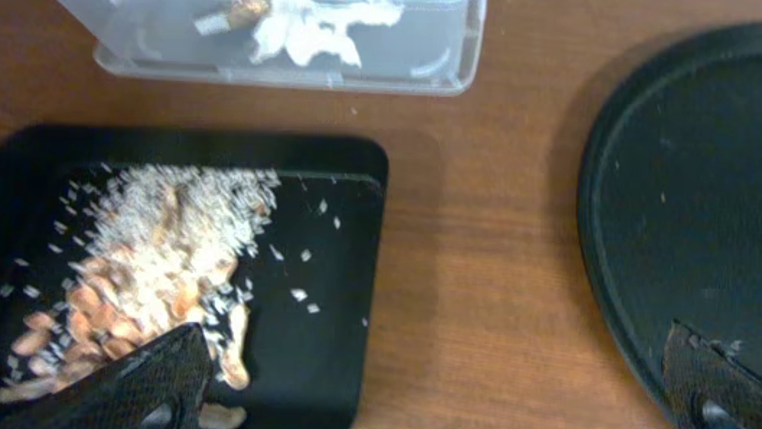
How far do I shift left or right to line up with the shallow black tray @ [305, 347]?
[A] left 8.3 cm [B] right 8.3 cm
A

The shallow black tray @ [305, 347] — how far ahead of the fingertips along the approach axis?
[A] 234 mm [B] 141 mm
B

